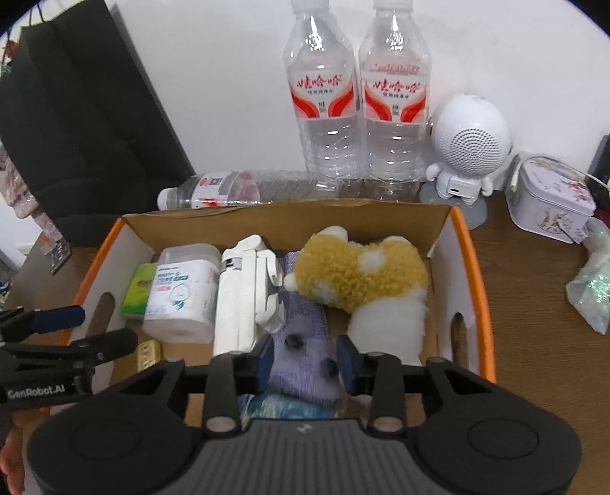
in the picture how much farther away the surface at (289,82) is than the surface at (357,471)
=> 0.164 m
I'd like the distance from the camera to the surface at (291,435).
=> 0.053 m
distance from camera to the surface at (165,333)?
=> 0.222 m
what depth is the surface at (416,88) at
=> 0.179 m
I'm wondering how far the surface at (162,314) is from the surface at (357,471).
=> 0.213 m
